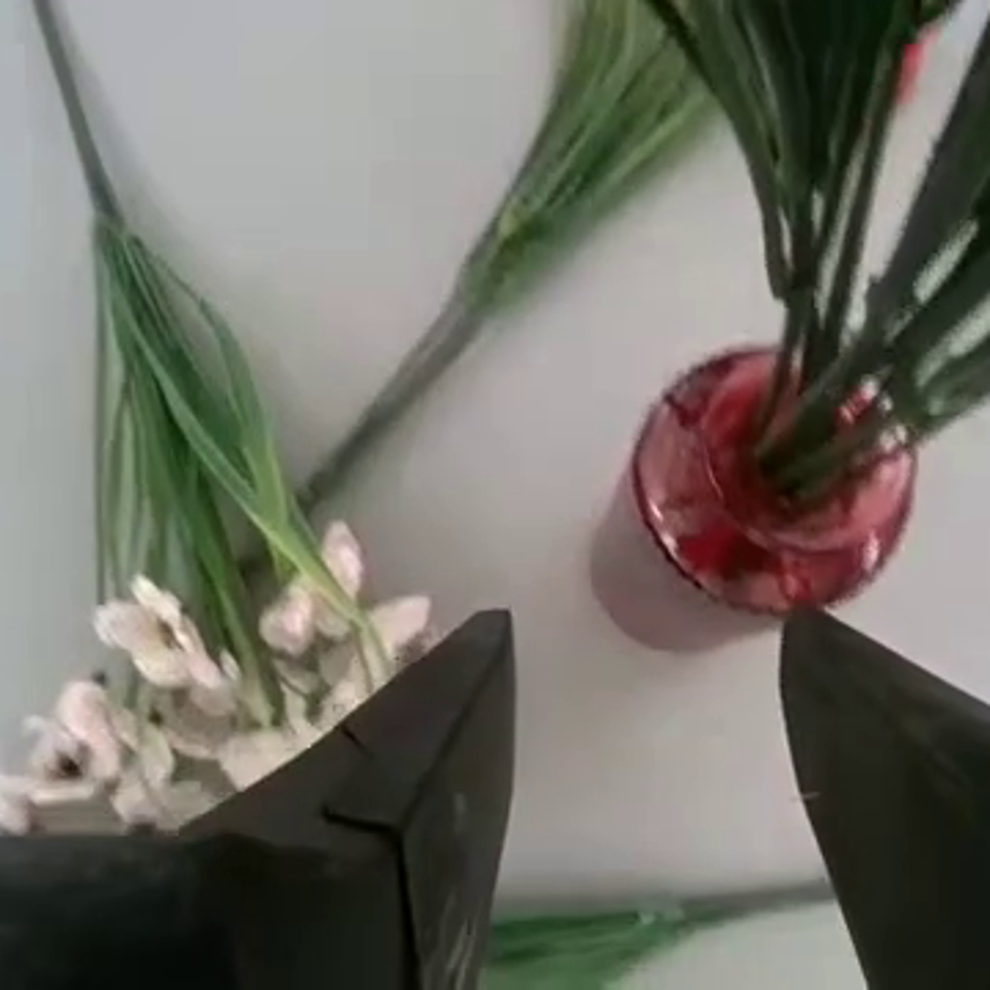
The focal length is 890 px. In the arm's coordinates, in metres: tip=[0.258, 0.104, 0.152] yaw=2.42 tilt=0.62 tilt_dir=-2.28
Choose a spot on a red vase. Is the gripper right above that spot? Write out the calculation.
Red vase: pixel (774, 510)
Going straight down, the gripper lands at: (605, 704)
Gap right in the image ~ 0.024 m
Gap up in the image ~ 0.026 m
Image right, in the arm's axes = (cos(yaw), sin(yaw)) = (cos(2.42), sin(2.42)) = (-0.751, 0.661)
Image up, in the arm's axes = (-sin(yaw), cos(yaw)) = (-0.661, -0.751)
Move = gap right * image right + gap up * image up = 0.024 * (-0.751, 0.661) + 0.026 * (-0.661, -0.751) = (-0.035, -0.004) m
Goal = tip + move = (0.258, 0.104) + (-0.035, -0.004) = (0.223, 0.100) m
Distance to move = sqrt((-0.035)**2 + (-0.004)**2) = 0.035 m
Lined up (within 0.02 m)? 0.035 >= 0.02, so no
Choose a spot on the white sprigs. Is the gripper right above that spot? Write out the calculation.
White sprigs: pixel (196, 688)
Going straight down, the gripper lands at: (605, 704)
Gap right in the image ~ -0.105 m
Gap up in the image ~ 0.002 m
Image right, in the arm's axes = (cos(yaw), sin(yaw)) = (cos(2.42), sin(2.42)) = (-0.751, 0.661)
Image up, in the arm's axes = (-sin(yaw), cos(yaw)) = (-0.661, -0.751)
Move = gap right * image right + gap up * image up = -0.105 * (-0.751, 0.661) + 0.002 * (-0.661, -0.751) = (0.078, -0.071) m
Goal = tip + move = (0.258, 0.104) + (0.078, -0.071) = (0.336, 0.033) m
Distance to move = sqrt(0.078**2 + (-0.071)**2) = 0.105 m
Lined up (within 0.02 m)? 0.105 >= 0.02, so no
